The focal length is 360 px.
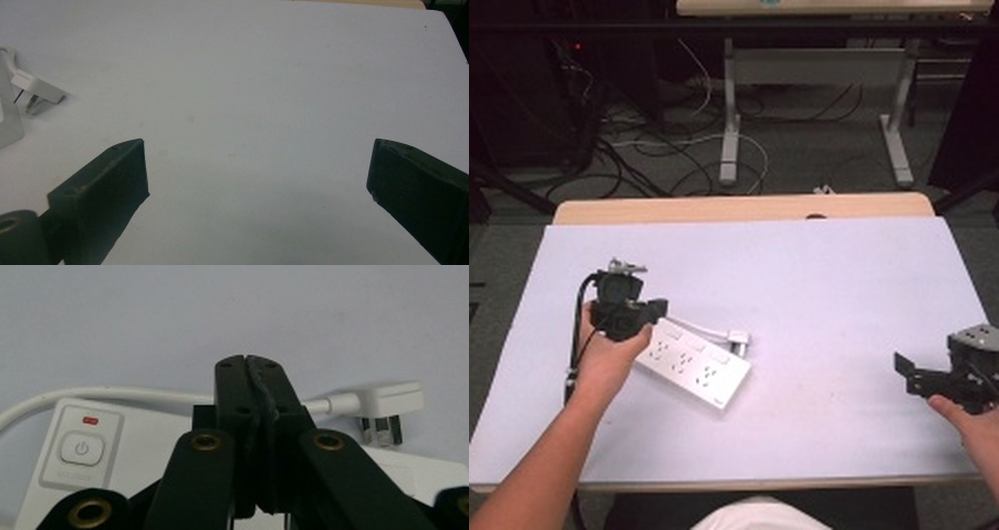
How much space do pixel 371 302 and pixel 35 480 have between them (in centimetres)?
24.2

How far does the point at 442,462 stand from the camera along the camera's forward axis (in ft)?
0.639

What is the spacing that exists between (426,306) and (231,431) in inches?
9.96

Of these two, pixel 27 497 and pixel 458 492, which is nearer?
pixel 458 492

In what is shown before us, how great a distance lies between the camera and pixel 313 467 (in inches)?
2.72

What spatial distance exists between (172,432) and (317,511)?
114 millimetres

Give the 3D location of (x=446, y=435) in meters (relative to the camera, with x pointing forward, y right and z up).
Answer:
(0.230, 0.131, -0.024)

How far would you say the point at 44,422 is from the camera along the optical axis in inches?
7.46

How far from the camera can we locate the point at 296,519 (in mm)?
80

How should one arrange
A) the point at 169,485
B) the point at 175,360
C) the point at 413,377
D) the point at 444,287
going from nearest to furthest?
the point at 169,485, the point at 175,360, the point at 413,377, the point at 444,287

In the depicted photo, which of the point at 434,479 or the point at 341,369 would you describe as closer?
the point at 434,479

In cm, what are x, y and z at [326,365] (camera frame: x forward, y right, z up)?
(23.7, 5.9, 2.1)

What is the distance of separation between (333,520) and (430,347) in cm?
23.6

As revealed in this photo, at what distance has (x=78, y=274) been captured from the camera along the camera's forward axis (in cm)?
23.2

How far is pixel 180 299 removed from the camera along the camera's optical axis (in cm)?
23.8

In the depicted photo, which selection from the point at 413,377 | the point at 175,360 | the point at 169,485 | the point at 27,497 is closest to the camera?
the point at 169,485

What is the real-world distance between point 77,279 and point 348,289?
191 mm

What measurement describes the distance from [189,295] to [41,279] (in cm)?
9.6

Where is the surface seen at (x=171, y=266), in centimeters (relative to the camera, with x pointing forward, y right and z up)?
(24.9, -4.5, 9.2)

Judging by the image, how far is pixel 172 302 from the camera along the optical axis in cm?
23.6

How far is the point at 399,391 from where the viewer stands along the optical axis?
0.195m

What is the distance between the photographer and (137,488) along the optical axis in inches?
6.33
